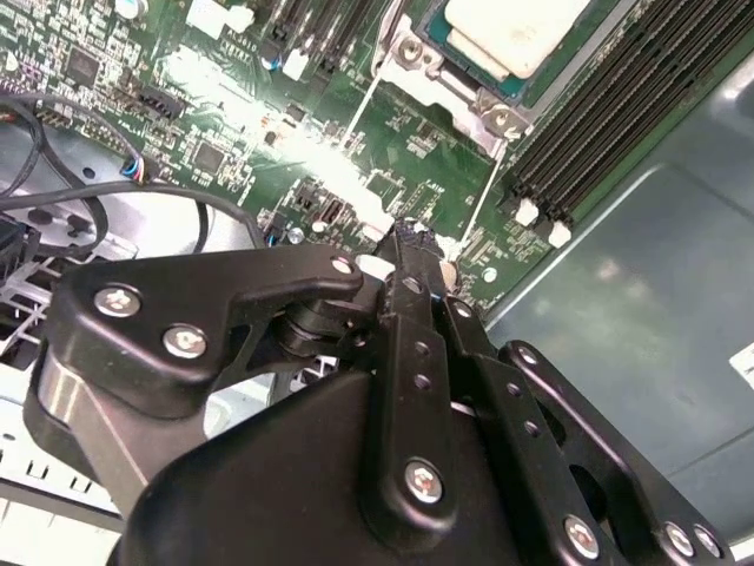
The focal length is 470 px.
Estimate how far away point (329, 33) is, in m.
0.178
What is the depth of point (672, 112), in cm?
19.5
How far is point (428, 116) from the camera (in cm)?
19.9
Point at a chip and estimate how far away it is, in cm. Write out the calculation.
Pixel: (83, 67)
Edge pixels: (77, 82), (87, 53)
Apparent span = sqrt((87 - 77)^2 + (82 - 53)^2) = 31 px
Actual span ≈ 1.3 cm
Depth = focal length * actual span / apparent span = 470 * 1.3 / 31 = 19.7 cm
